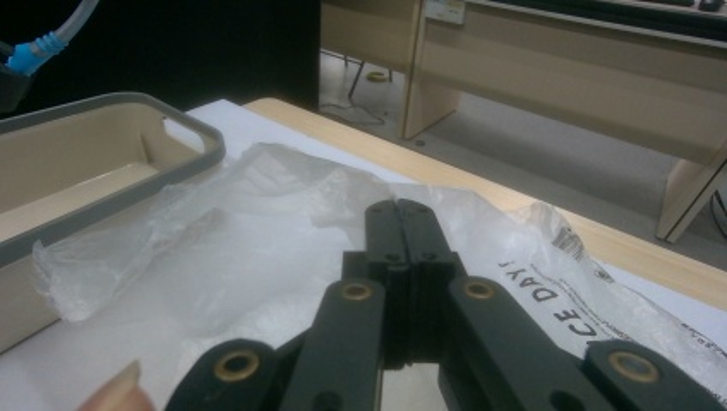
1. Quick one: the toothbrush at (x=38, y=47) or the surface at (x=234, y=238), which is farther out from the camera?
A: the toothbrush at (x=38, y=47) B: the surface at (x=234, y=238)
B
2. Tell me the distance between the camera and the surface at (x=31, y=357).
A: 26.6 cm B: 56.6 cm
A
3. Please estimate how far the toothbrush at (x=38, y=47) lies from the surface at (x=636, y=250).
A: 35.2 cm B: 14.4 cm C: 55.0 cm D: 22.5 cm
C
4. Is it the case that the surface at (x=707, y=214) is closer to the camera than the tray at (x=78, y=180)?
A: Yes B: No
B
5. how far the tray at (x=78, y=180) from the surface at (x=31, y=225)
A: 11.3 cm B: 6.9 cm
B
